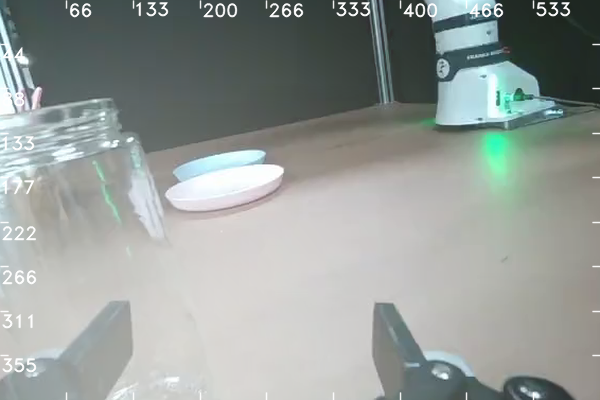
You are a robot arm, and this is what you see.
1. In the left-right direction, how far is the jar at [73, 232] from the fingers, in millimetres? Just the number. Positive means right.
-68
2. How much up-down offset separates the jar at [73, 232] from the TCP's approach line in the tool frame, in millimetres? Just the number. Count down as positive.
-29
